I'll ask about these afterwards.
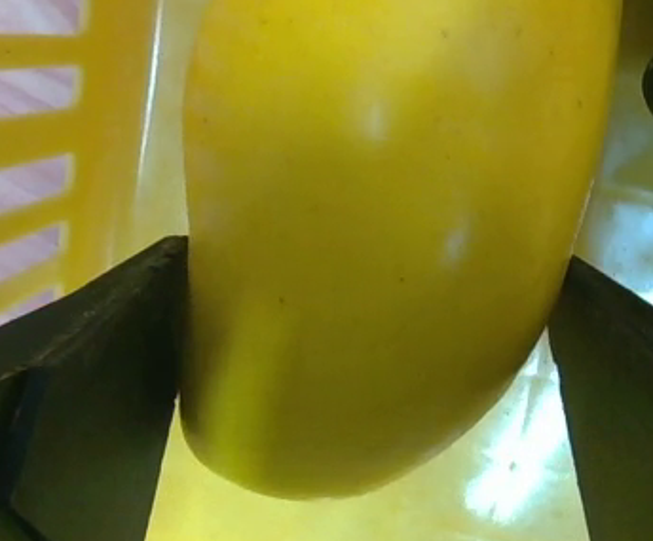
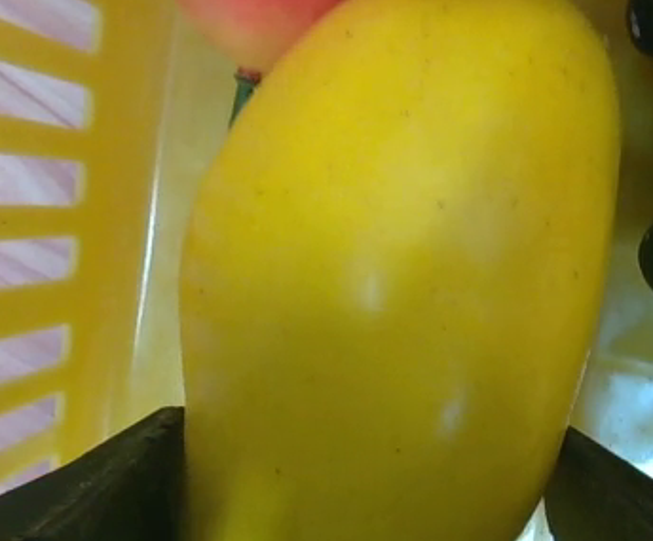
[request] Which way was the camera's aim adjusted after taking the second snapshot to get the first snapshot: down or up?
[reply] down
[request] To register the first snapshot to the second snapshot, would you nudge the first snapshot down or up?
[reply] down
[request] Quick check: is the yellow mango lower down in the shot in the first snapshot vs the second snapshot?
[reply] no
